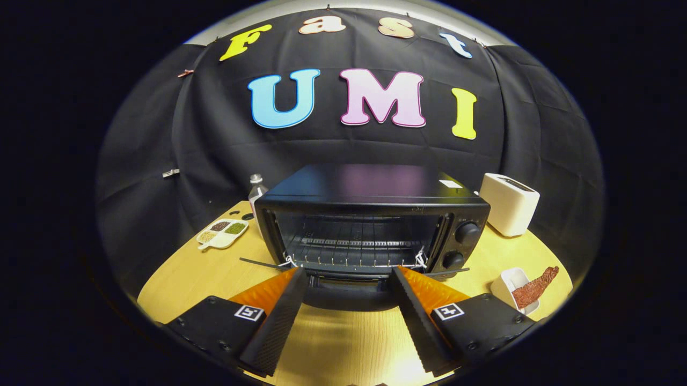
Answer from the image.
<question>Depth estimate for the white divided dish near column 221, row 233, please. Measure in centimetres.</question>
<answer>About 40.9 cm.</answer>
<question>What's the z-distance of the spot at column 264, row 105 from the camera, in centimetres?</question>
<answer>About 57.5 cm.</answer>
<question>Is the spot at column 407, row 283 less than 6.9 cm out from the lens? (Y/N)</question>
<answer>N.</answer>
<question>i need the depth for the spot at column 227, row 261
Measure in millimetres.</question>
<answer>About 324 mm.</answer>
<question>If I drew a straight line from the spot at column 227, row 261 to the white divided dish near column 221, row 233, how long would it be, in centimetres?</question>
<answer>About 13.1 cm.</answer>
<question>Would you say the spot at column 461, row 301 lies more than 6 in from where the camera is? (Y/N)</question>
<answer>N.</answer>
